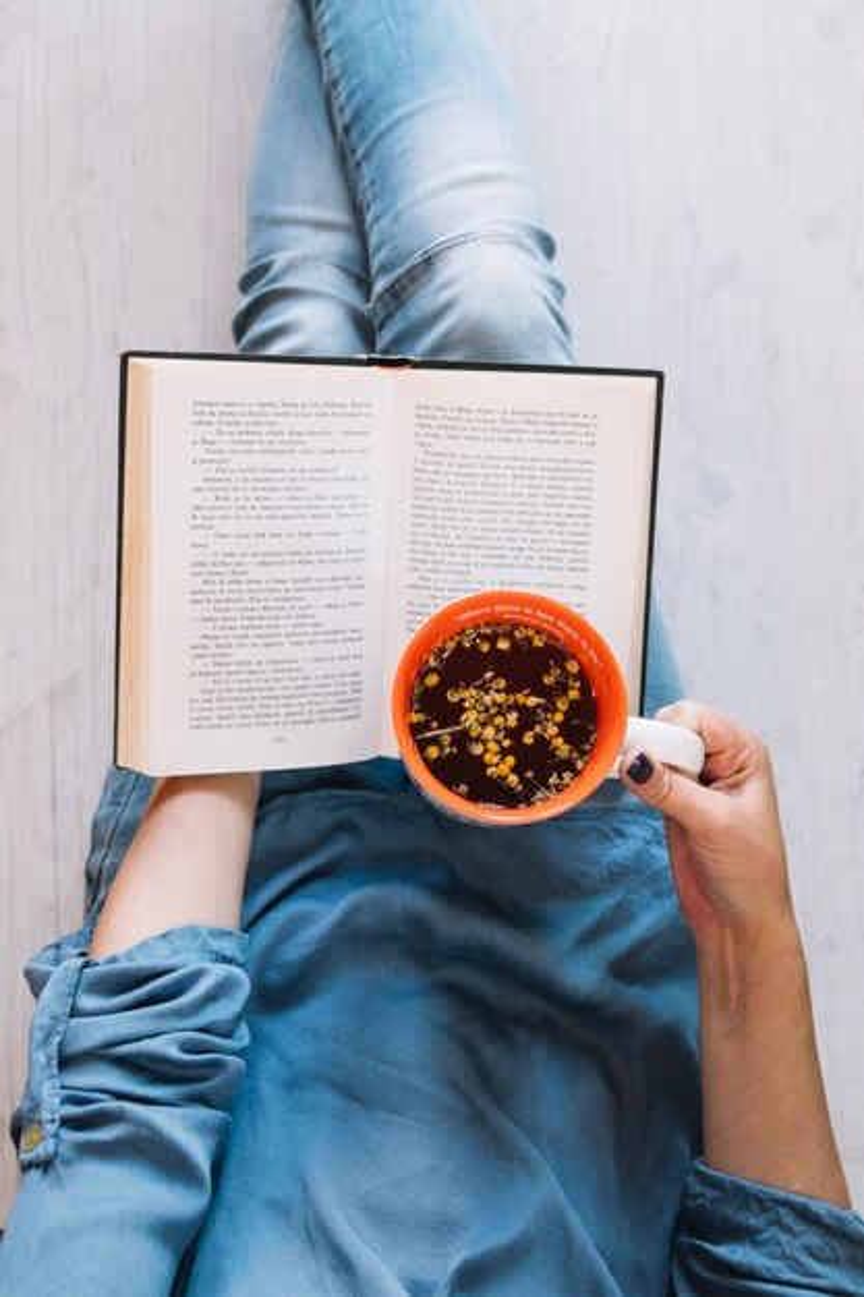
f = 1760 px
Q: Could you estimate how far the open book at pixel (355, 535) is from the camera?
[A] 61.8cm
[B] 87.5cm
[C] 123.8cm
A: B
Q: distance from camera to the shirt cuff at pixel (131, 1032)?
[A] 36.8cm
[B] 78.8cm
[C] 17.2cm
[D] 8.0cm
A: B
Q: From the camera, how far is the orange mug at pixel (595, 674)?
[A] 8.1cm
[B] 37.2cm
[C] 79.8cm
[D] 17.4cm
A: C
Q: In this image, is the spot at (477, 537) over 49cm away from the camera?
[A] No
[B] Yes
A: B
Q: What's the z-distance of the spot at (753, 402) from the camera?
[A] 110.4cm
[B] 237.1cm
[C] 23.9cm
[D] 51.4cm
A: A
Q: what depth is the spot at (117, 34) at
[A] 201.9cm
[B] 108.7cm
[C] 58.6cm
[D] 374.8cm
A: B
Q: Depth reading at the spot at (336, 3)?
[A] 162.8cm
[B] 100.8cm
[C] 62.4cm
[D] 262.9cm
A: B
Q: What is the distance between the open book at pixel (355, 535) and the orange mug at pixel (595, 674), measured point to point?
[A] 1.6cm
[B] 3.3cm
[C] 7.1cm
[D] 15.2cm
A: D
